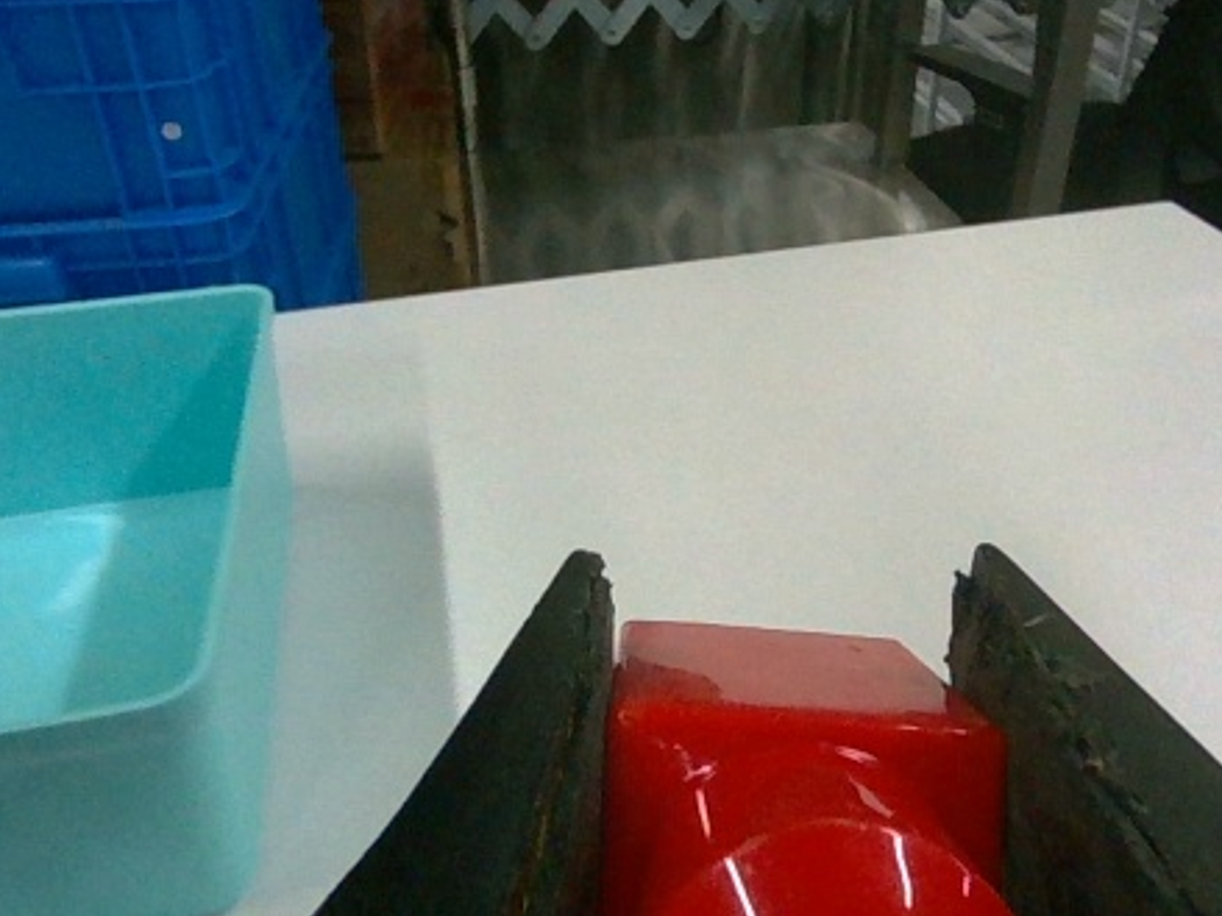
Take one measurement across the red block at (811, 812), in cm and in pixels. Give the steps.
Real span ≈ 3.0 cm
Endpoints: (608, 812), (1003, 812)
Span in pixels = 1003 − 608 = 395 px
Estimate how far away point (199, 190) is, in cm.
67.7
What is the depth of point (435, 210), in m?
1.16
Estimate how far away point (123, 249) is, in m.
0.68
